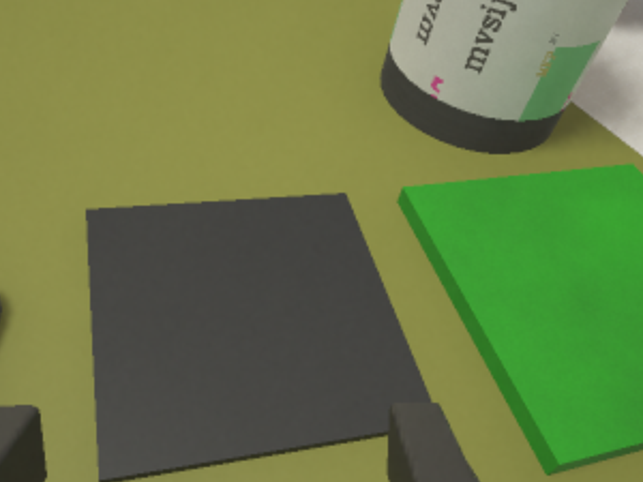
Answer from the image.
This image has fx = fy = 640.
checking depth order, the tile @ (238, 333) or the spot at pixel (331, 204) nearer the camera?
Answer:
The tile @ (238, 333)
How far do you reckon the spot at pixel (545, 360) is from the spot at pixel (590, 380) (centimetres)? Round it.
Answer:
Approximately 1 centimetre
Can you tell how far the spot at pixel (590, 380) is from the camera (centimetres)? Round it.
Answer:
Approximately 16 centimetres
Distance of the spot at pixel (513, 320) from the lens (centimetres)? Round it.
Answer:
Approximately 17 centimetres
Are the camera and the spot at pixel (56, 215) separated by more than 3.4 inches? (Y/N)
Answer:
Y
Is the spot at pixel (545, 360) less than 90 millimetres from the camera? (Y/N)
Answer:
N
